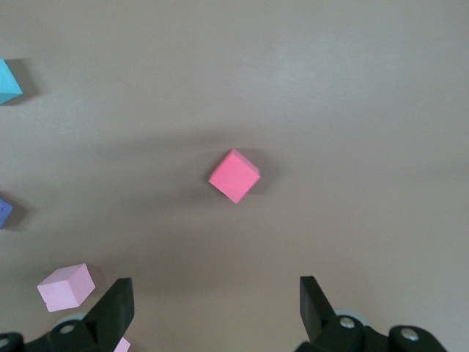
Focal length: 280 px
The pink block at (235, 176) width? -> approx. 0.062 metres
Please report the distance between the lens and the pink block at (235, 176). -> approx. 0.456 metres
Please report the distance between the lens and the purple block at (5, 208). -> approx. 0.538 metres
